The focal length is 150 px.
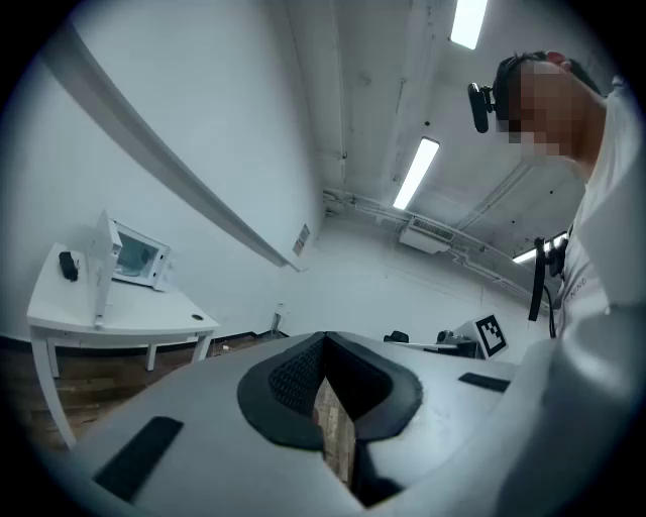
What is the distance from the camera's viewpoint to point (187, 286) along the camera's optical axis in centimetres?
106.3

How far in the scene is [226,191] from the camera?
3.402 ft

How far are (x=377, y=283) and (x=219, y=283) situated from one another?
2.787m

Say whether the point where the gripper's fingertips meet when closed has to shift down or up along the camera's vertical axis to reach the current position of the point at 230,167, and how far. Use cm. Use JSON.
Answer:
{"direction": "up", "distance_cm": 77.1}

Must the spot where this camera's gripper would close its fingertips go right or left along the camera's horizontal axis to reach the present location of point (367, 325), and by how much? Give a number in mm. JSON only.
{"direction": "right", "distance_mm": 853}

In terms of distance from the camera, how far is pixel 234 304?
177.1 centimetres

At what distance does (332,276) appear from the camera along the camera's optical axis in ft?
10.515

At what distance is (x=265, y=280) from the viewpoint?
233.3cm

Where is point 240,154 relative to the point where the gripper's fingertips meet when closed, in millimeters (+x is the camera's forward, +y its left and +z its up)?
(897, 688, 899)

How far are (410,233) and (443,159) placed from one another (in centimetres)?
148.9

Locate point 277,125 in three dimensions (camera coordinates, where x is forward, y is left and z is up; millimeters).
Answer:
(1191, 468, 1323)

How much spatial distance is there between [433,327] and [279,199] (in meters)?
3.691

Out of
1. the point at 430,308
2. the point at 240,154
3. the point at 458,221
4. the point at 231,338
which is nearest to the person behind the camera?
the point at 240,154

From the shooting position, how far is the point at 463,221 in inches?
88.97

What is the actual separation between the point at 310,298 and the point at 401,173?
2.829m

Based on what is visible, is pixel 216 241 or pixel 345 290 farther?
pixel 345 290

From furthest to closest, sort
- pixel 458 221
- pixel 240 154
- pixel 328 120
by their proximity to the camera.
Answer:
pixel 458 221 → pixel 328 120 → pixel 240 154

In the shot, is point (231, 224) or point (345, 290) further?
point (345, 290)

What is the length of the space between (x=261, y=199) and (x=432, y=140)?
1.865 metres

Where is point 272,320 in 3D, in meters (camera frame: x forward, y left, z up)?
(2.869, 1.059, -1.263)

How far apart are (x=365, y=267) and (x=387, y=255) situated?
570mm

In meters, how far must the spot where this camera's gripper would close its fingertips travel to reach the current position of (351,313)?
3.025

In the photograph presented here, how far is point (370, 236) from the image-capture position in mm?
3472

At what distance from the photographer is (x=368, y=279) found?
122.83 inches

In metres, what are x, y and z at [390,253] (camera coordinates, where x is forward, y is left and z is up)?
(3.285, -1.495, 0.103)

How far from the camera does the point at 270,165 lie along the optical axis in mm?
1369
